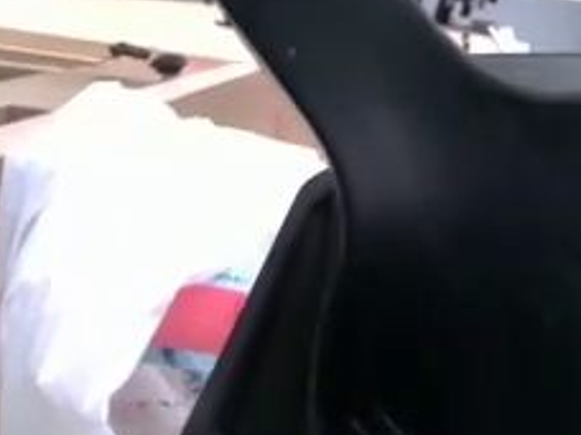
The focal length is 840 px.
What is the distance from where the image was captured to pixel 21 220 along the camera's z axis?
362 millimetres

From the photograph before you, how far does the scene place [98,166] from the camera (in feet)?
1.245

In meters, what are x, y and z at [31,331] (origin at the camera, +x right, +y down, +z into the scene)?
(-0.100, 0.046, 0.346)

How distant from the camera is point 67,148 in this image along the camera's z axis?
372 mm

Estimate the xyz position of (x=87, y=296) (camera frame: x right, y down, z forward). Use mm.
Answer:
(-79, 32, 346)

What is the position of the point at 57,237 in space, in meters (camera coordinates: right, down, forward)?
(-0.094, 0.009, 0.363)

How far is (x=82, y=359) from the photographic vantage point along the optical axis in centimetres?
33.0

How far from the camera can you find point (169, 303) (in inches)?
13.75

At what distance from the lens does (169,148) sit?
15.90 inches

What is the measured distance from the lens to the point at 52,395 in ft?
1.083

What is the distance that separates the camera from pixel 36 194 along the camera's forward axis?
0.364 m

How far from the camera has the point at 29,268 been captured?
35.9 cm

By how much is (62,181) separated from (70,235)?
0.024m
